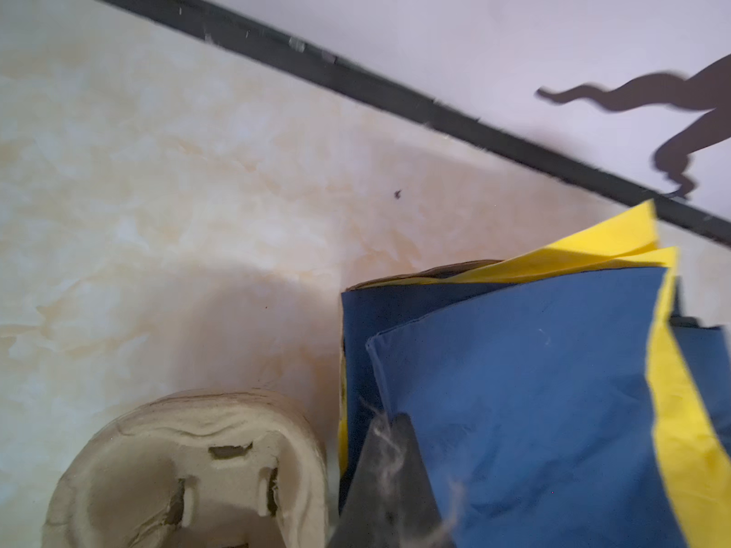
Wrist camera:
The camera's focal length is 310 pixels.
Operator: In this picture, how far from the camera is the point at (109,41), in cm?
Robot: Around 21.2 cm
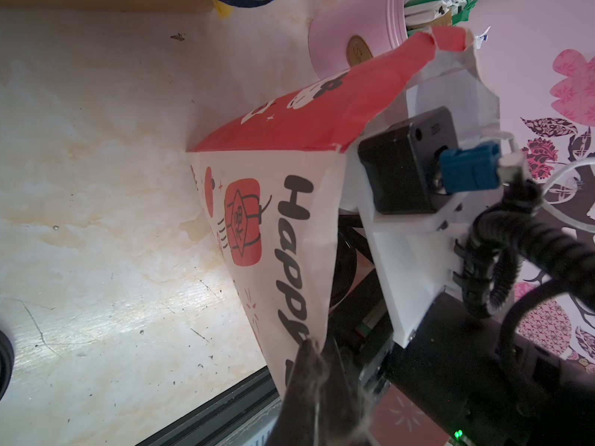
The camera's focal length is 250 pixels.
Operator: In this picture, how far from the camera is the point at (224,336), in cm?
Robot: Around 35.1 cm
